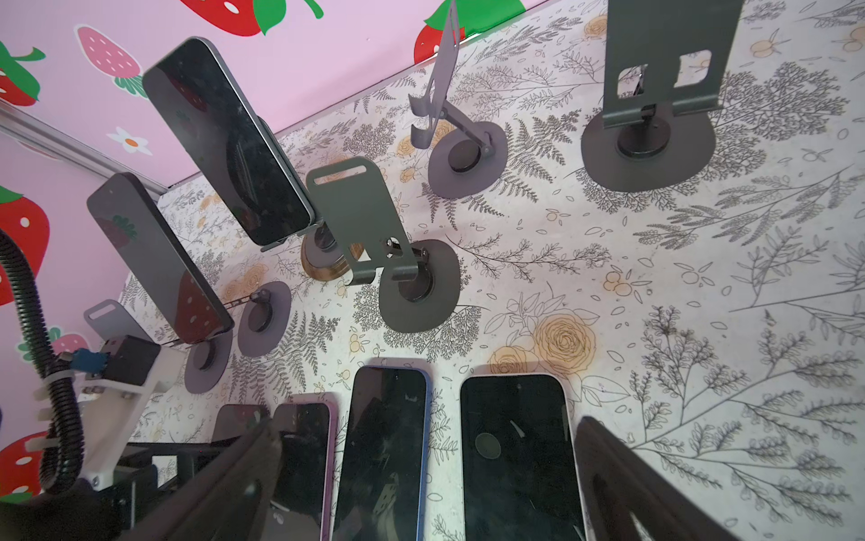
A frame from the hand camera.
The gripper is lined up with the grey phone stand @ column 650, row 136 once it moves 6.6 in right and 2.6 in up.
For the fingertips to be even with the floral-print cloth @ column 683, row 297, the arm must advance 3.8 in.
Laterally, the floral-print cloth lies away from the gripper tips by 6.3 in right.
The pink-edged phone @ column 304, row 421 lies to the gripper's left.
